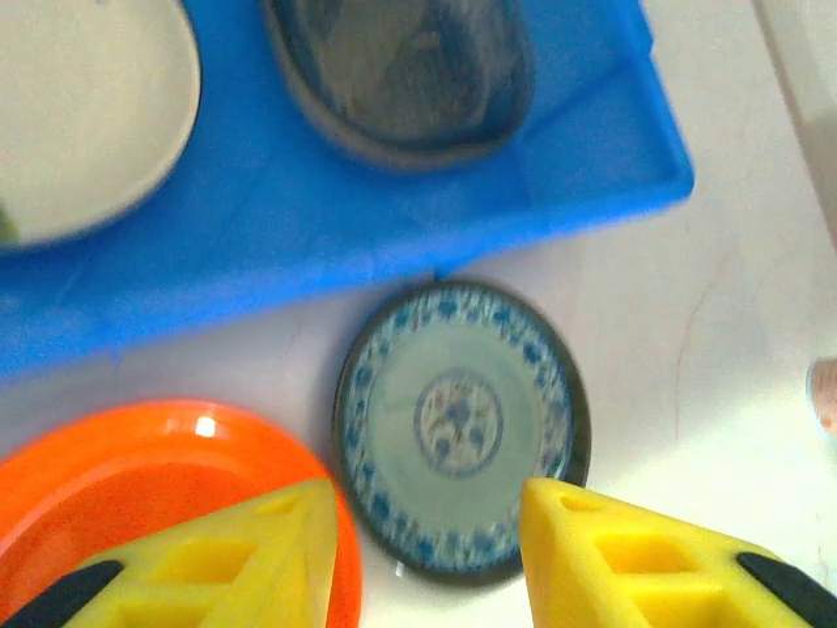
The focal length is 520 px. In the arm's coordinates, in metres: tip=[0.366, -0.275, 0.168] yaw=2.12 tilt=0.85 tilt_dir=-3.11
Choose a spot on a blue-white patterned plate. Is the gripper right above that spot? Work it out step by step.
Blue-white patterned plate: at (461, 404)
Where the gripper would land: (263, 477)
Gap right in the image: about 0.100 m
Gap up in the image: about 0.033 m
Image right, in the arm's axes = (cos(yaw), sin(yaw)) = (cos(2.12), sin(2.12)) = (-0.522, 0.853)
Image up, in the arm's axes = (-sin(yaw), cos(yaw)) = (-0.853, -0.522)
Move = gap right * image right + gap up * image up = 0.100 * (-0.522, 0.853) + 0.033 * (-0.853, -0.522) = (-0.080, 0.068) m
Goal = tip + move = (0.366, -0.275) + (-0.080, 0.068) = (0.286, -0.207) m
Length of the move = sqrt((-0.080)^2 + 0.068^2) = 0.105 m
Lined up (within 0.02 m)? 0.105 >= 0.02, so no
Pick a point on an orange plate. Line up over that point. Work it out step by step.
Orange plate: at (137, 470)
Where the gripper would land: (263, 477)
Gap right in the image: about -0.046 m
Gap up in the image: about 0.003 m
Image right, in the arm's axes = (cos(yaw), sin(yaw)) = (cos(2.12), sin(2.12)) = (-0.522, 0.853)
Image up, in the arm's axes = (-sin(yaw), cos(yaw)) = (-0.853, -0.522)
Move = gap right * image right + gap up * image up = -0.046 * (-0.522, 0.853) + 0.003 * (-0.853, -0.522) = (0.021, -0.041) m
Goal = tip + move = (0.366, -0.275) + (0.021, -0.041) = (0.387, -0.316) m
Length of the move = sqrt(0.021^2 + (-0.041)^2) = 0.046 m
Lined up already (within 0.02 m)? 0.046 >= 0.02, so no
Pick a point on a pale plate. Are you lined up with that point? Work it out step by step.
Pale plate: at (100, 75)
Where the gripper would land: (263, 477)
Gap right in the image: about -0.077 m
Gap up in the image: about 0.155 m
Image right, in the arm's axes = (cos(yaw), sin(yaw)) = (cos(2.12), sin(2.12)) = (-0.522, 0.853)
Image up, in the arm's axes = (-sin(yaw), cos(yaw)) = (-0.853, -0.522)
Move = gap right * image right + gap up * image up = -0.077 * (-0.522, 0.853) + 0.155 * (-0.853, -0.522) = (-0.092, -0.147) m
Goal = tip + move = (0.366, -0.275) + (-0.092, -0.147) = (0.274, -0.422) m
Length of the move = sqrt((-0.092)^2 + (-0.147)^2) = 0.173 m
Lined up (within 0.02 m)? 0.173 >= 0.02, so no
